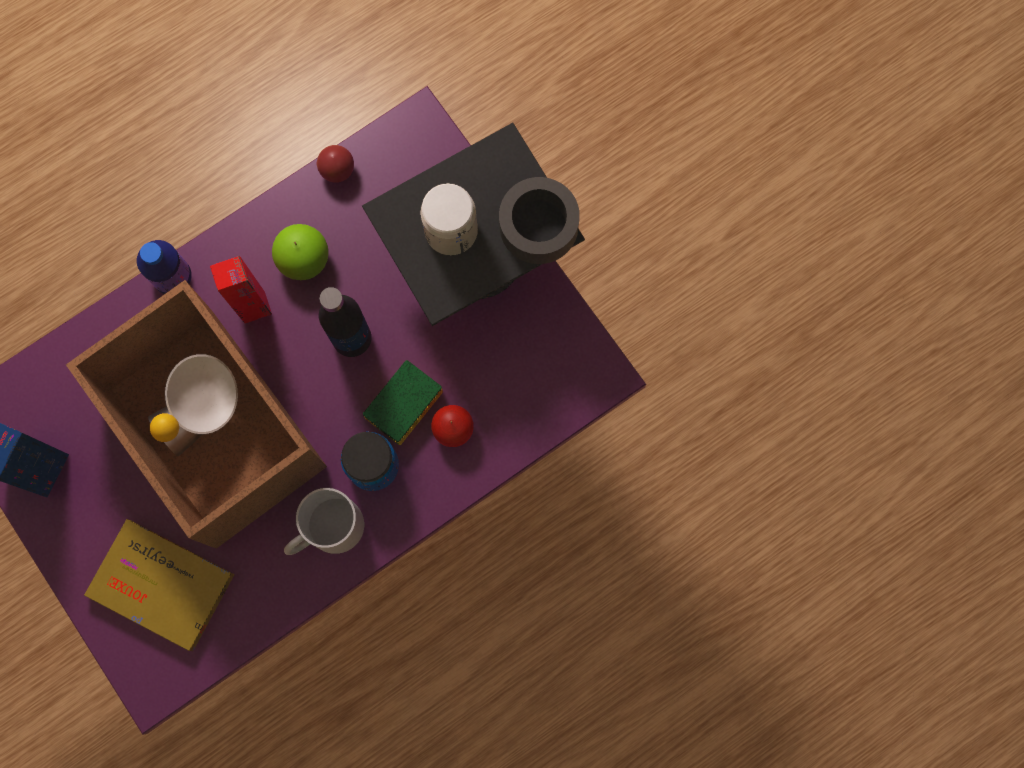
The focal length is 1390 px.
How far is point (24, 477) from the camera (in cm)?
193.5
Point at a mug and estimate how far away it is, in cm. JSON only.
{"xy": [327, 523], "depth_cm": 203.3}
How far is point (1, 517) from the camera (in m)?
2.764
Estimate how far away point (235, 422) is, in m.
2.065
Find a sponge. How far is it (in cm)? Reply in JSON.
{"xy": [403, 402], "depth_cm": 203.5}
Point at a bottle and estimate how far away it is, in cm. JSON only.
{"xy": [344, 323], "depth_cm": 192.8}
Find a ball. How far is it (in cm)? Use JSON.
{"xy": [164, 427], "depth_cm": 191.2}
